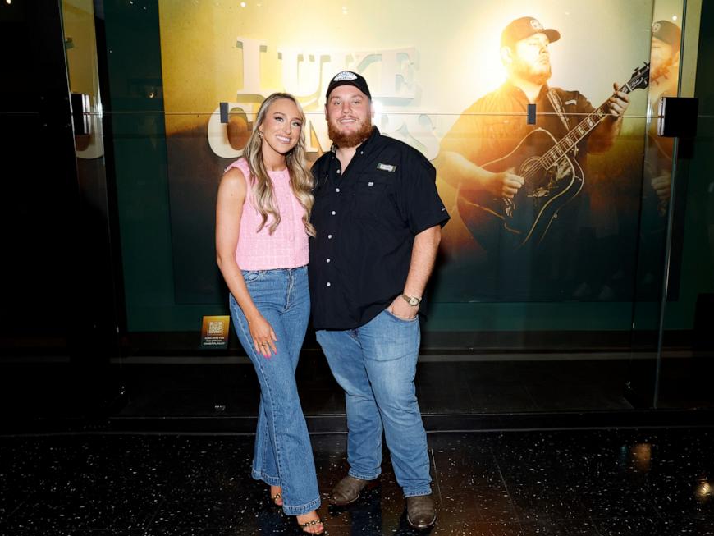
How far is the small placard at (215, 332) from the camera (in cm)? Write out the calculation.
Edge pixels: (215, 315), (216, 349)
True size ≈ 19.4 cm
Size in pixels = sqrt((216 - 215)^2 + (349 - 315)^2) = 34 px
Focal length ≈ 600 px
Depth = focal length * true size / size in pixels = 600 * 19.4 / 34 = 342.4 cm
